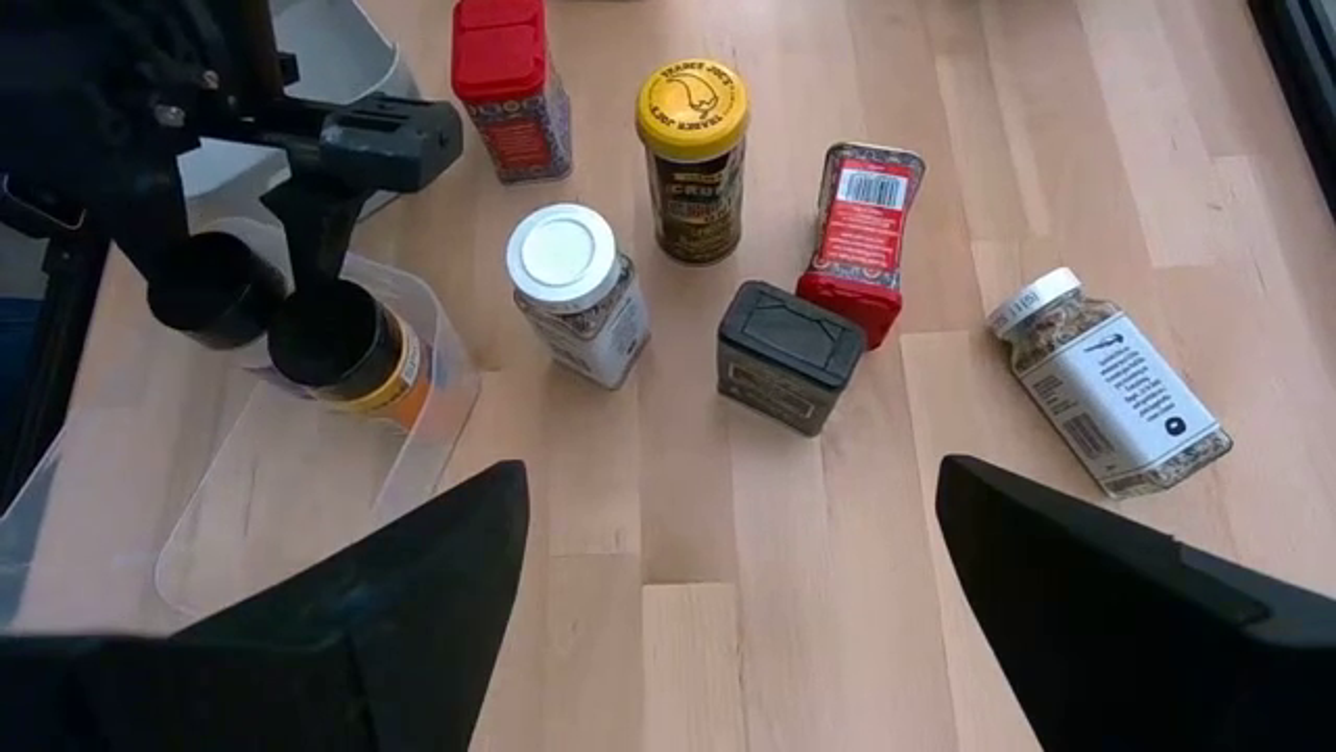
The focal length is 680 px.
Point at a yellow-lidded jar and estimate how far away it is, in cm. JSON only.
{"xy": [694, 92], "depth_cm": 29.2}
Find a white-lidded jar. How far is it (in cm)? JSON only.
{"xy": [573, 274], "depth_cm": 27.0}
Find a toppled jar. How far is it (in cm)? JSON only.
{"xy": [1142, 435], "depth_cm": 29.6}
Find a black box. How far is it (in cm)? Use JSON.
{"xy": [790, 345], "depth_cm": 28.1}
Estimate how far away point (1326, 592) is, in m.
0.309
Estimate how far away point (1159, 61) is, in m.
0.408
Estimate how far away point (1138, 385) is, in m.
0.302
